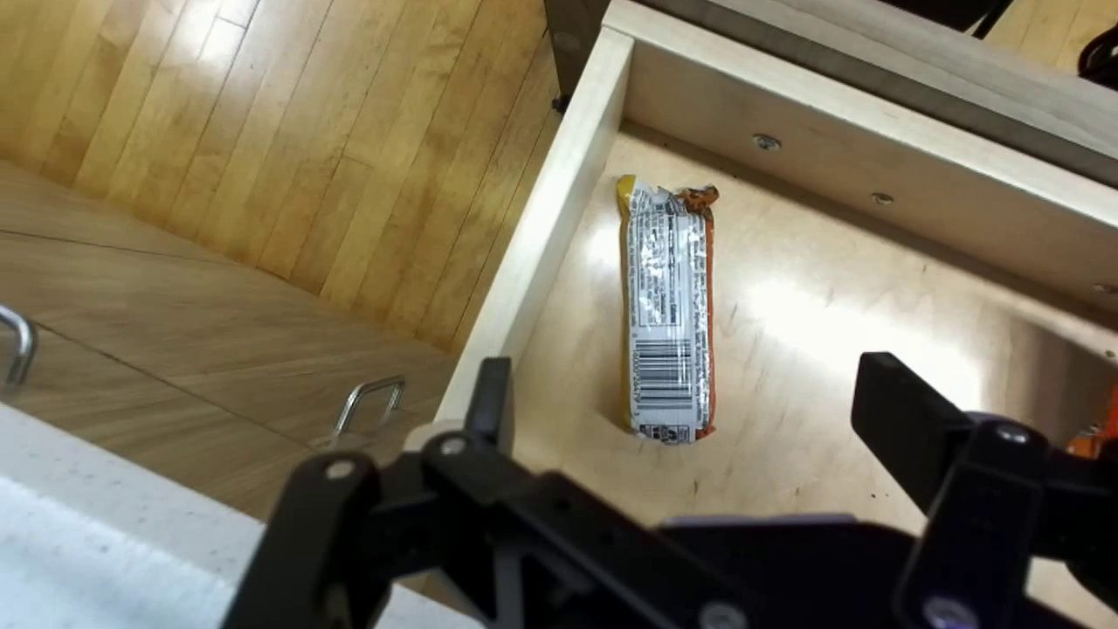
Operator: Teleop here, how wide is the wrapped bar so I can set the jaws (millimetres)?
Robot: 40mm
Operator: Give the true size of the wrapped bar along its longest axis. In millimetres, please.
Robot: 118mm
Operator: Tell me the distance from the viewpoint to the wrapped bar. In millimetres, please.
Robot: 287mm
